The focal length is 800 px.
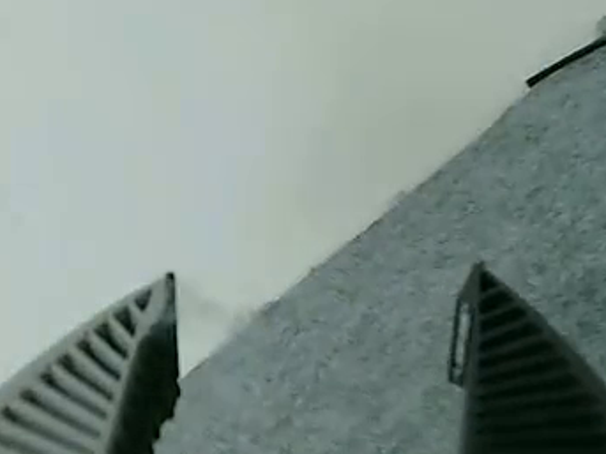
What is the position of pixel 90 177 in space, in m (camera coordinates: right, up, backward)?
(-0.124, 0.029, -0.459)

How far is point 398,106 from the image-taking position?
508mm

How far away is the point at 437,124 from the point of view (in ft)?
1.711

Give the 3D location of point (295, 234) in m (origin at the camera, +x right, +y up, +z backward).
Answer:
(-0.005, -0.004, -0.511)

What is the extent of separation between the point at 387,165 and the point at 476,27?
0.104 m

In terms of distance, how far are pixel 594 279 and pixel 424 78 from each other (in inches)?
8.28

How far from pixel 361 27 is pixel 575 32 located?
155 mm

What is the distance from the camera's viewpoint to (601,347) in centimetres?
30.9

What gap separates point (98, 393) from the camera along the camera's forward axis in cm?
9.9

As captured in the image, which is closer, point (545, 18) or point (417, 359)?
point (417, 359)

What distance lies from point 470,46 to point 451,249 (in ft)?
0.549

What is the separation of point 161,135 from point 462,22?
203mm

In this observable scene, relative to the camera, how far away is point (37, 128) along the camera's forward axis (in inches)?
17.41

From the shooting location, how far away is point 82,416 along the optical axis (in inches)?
3.75

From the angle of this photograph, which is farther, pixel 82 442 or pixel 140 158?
pixel 140 158

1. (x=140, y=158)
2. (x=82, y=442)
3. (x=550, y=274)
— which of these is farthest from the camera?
(x=140, y=158)

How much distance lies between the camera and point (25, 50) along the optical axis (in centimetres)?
43.0

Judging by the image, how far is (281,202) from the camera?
0.502 meters

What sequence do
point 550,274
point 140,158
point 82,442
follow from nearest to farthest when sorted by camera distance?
1. point 82,442
2. point 550,274
3. point 140,158

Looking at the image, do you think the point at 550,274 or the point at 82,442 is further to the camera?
the point at 550,274

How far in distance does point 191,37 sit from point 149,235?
0.122 meters

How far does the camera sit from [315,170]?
504 mm

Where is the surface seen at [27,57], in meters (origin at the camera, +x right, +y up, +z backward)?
(-0.153, 0.094, -0.431)
